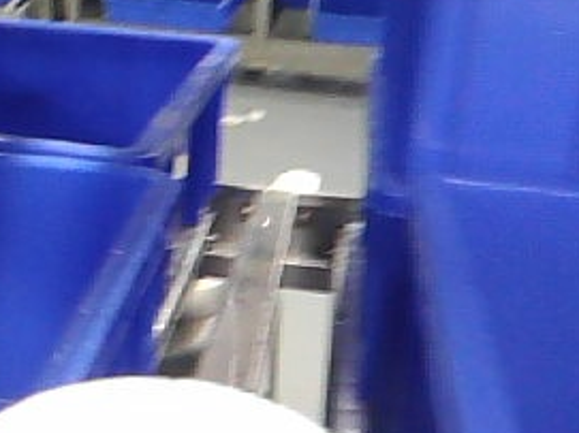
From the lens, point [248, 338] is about 76 centimetres away.
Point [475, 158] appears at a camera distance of 61 centimetres.
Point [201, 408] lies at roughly 11 centimetres from the camera.
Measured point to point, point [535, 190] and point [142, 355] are 23 centimetres apart.
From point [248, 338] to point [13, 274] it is 20 centimetres.
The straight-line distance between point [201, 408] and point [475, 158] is 51 centimetres.
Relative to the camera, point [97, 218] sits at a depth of 60 centimetres.
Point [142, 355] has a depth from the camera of 56 centimetres.
